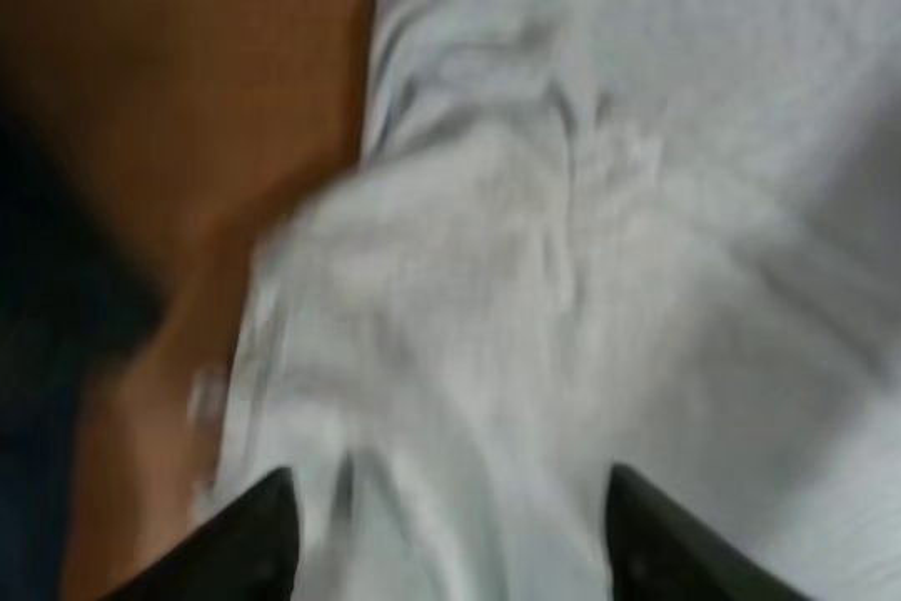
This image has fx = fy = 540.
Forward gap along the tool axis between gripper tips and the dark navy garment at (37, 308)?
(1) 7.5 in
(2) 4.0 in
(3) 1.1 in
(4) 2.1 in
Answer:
2
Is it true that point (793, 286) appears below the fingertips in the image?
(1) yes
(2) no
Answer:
2
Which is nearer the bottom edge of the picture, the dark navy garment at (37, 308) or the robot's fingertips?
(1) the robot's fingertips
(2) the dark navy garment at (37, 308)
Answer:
1
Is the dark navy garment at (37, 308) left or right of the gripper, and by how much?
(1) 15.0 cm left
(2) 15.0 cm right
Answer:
1
